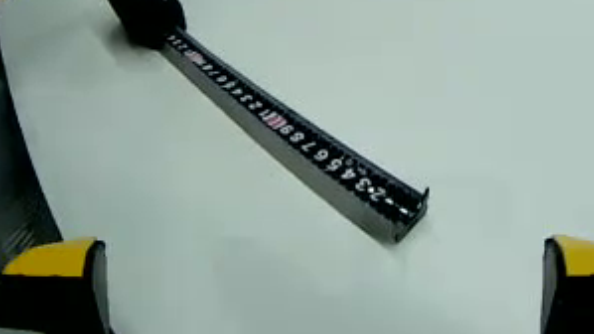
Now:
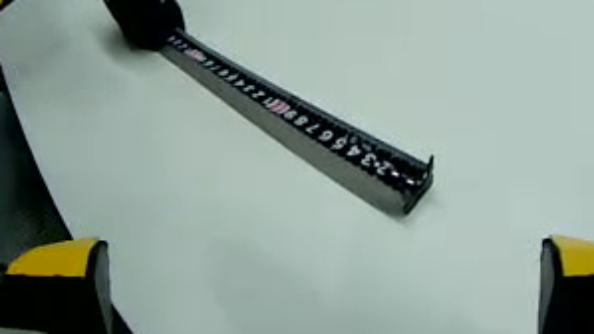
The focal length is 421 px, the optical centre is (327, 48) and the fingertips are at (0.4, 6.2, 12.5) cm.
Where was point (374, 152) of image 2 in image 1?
[369, 176]
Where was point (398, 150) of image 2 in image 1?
[393, 177]
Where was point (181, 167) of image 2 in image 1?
[175, 175]
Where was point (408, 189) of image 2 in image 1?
[400, 219]
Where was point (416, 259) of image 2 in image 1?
[405, 288]
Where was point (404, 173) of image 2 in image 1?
[398, 202]
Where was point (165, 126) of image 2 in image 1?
[164, 127]
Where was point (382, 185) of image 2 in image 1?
[374, 213]
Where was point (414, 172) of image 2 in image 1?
[408, 201]
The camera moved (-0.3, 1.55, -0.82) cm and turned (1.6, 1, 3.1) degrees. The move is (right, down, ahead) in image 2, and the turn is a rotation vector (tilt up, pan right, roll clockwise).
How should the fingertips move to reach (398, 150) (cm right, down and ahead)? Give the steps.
Match in image 1: (393, 177)
Lens distortion: small
With the camera's turn undone = (393, 177) rotated by (-1.6, -1, -3.1) degrees = (393, 186)
Parallax in y = 186 − 150 = 36 px
Pixels from centre = 186 − 48 = 138 px
Depth = (focal length × move down − pixels from centre × move ahead) / parallax = (421 × 1.55 − 138 × (-0.82)) / 36 = (652.55 − (-113.16)) / 36 = 765.71 / 36 = 21.3 cm
Right of the camera ≈ 3.7 cm
Down from the camera ≈ 5.3 cm
Offset = (right, down, depth) − fingertips = (3.7, 5.3, 21.3) − (0.4, 6.2, 12.5) = (3.3, -0.9, 8.8) cm
Between the fingers? no
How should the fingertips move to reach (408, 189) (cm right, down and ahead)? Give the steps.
Match in image 1: (400, 219)
Lens distortion: too large to triangulate
Depth by eye ≈ 19.0 cm
Right of the camera ≈ 3.9 cm
Down from the camera ≈ 6.7 cm
Offset = (right, down, depth) − fingertips = (3.9, 6.7, 19.0) − (0.4, 6.2, 12.5) = (3.5, 0.5, 6.5) cm
Between the fingers? no
